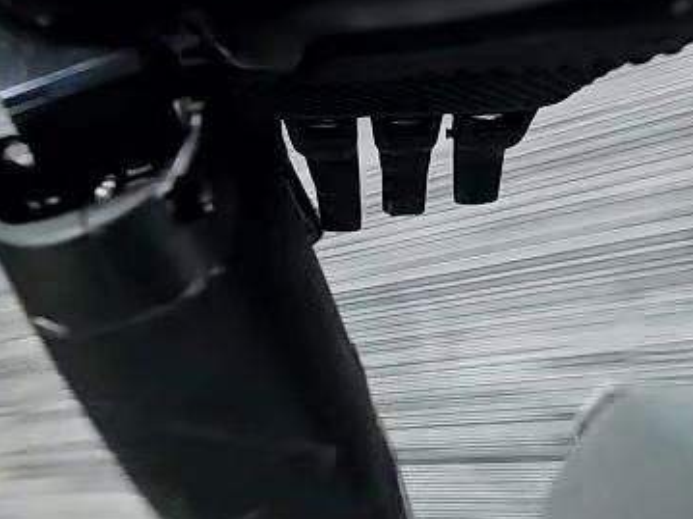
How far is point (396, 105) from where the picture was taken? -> About 7.2 cm.
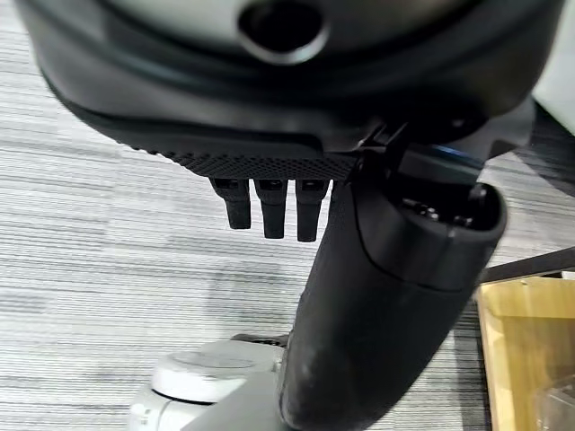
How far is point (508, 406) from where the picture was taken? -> About 44.4 cm.
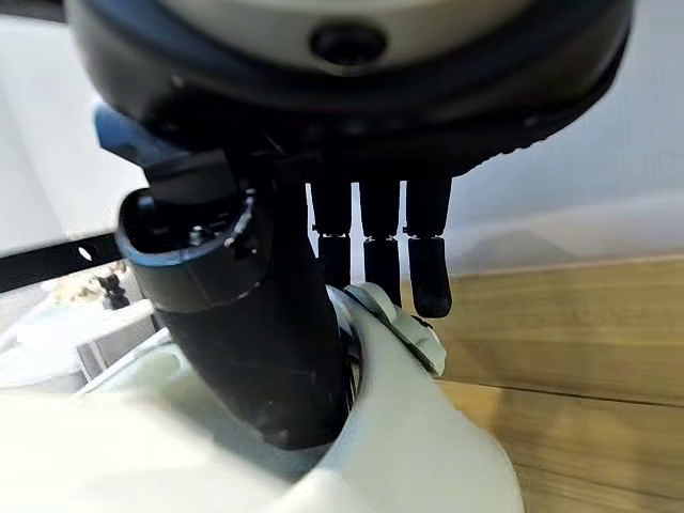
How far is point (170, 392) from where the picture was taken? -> About 8.8 cm.
